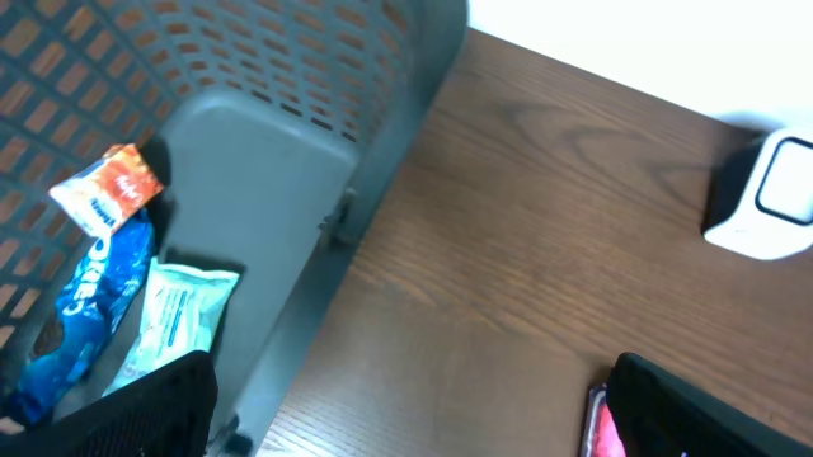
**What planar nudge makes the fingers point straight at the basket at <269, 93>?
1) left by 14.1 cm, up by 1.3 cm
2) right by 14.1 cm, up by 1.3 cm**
1

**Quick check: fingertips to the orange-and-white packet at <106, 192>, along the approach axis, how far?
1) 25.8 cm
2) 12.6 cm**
1

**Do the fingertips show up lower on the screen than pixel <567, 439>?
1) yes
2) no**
2

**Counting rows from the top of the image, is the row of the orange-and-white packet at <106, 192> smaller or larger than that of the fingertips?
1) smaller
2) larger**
1

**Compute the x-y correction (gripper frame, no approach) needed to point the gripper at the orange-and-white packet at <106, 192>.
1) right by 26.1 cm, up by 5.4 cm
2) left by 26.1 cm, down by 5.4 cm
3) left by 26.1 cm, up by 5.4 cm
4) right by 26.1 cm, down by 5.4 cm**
2

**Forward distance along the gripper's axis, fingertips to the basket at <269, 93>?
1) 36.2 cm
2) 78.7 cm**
1

